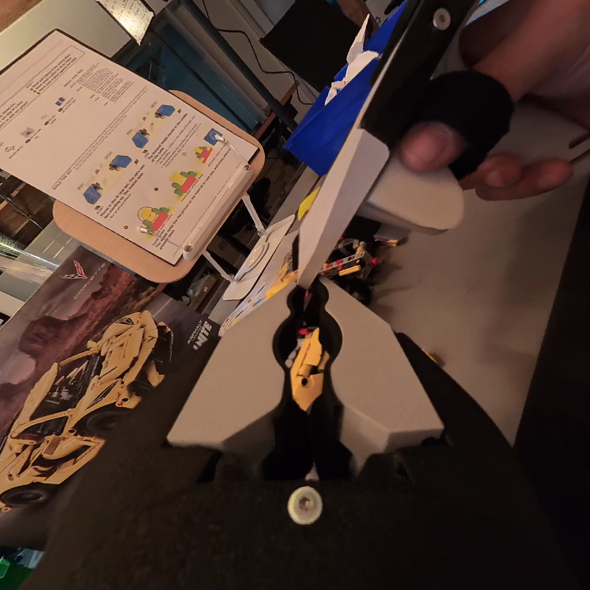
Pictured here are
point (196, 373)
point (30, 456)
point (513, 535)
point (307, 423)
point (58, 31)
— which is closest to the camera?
point (513, 535)

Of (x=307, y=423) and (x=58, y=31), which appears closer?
(x=307, y=423)

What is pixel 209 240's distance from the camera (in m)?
0.533

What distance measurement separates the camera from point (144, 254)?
508 mm

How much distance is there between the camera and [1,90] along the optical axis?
54.8cm

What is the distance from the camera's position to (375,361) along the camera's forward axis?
0.271 ft

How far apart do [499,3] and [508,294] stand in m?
0.550

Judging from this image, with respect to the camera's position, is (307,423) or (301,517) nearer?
(301,517)

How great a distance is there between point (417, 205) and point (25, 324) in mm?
538

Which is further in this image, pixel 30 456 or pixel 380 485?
pixel 30 456

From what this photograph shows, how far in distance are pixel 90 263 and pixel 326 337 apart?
51.3cm

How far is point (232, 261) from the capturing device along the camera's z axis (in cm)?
334.4

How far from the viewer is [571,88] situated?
11.1 cm

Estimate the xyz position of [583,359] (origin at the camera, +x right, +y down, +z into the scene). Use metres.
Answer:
(0.117, 0.026, 0.108)

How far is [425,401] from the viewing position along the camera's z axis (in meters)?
0.070

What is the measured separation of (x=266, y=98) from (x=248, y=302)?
0.602 m

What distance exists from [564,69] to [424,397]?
13.3cm

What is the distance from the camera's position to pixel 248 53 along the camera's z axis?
14.258 feet

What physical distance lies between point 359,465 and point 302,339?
0.100 meters

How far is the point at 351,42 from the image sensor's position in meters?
1.350

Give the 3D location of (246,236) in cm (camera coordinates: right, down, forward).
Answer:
(-47.7, -57.5, 293.3)

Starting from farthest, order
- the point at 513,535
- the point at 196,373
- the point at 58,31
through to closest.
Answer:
the point at 58,31, the point at 196,373, the point at 513,535

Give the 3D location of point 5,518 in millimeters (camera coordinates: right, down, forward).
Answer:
(-368, 287, 377)
